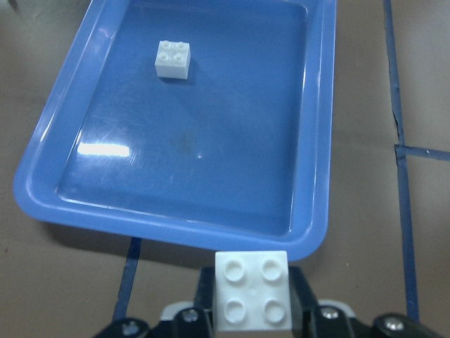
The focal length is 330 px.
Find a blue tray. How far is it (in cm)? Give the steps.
Pixel: (213, 160)
Opposite edges: (39, 119), (331, 130)
Size in pixels = sqrt((331 - 39)^2 + (130 - 119)^2) = 292 px
Physical size ≈ 26.8 cm
Depth = focal length * physical size / size in pixels = 330 * 26.8 / 292 = 30.3 cm
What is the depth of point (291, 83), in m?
0.356
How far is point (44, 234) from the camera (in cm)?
28.6
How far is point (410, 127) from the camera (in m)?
0.339
